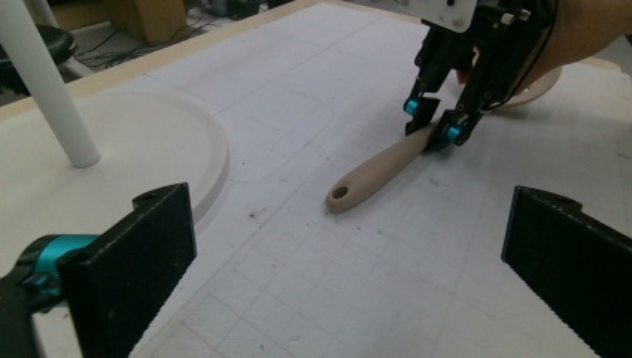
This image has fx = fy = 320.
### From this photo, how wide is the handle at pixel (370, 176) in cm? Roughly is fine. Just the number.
2

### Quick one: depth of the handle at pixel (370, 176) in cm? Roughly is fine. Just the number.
24

